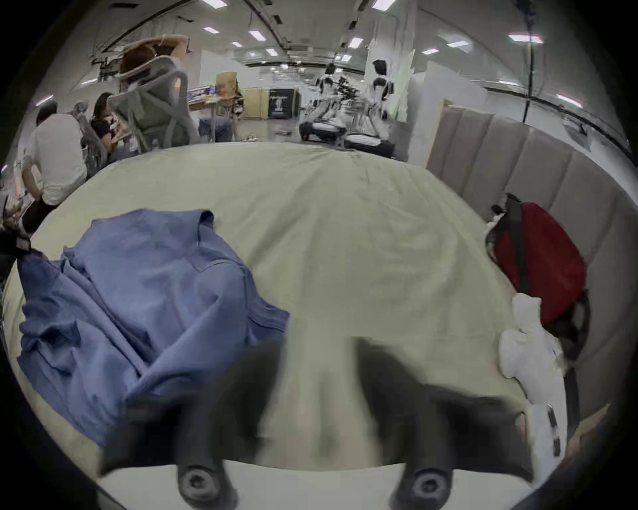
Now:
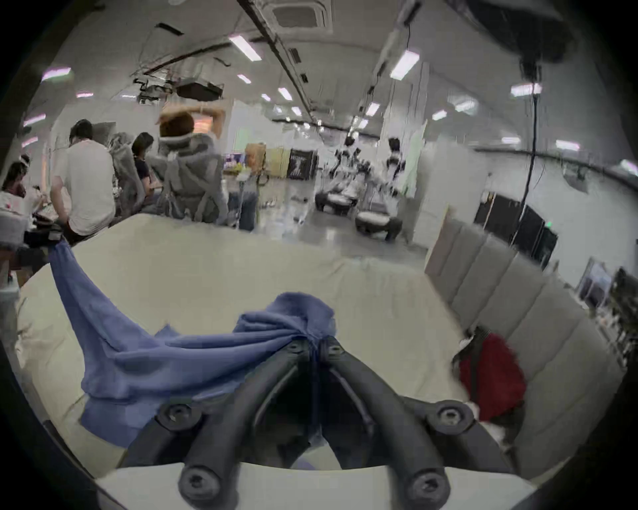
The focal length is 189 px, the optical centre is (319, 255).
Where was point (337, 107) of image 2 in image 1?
[316, 44]
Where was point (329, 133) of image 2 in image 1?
[310, 72]
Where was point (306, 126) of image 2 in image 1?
[284, 66]
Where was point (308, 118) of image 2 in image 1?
[285, 58]
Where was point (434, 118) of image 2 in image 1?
[424, 52]
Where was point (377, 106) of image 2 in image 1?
[360, 40]
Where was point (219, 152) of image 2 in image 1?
[182, 72]
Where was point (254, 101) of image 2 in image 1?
[224, 49]
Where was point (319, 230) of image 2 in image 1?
hidden
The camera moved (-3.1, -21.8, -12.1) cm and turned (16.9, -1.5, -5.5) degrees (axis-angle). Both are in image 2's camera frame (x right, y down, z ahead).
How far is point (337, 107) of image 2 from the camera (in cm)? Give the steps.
In image 1: (316, 44)
Lens distortion: too large to triangulate
Depth ~ 573.3 cm
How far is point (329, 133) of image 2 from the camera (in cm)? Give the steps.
In image 1: (310, 72)
Lens distortion: too large to triangulate
Depth ~ 612.3 cm
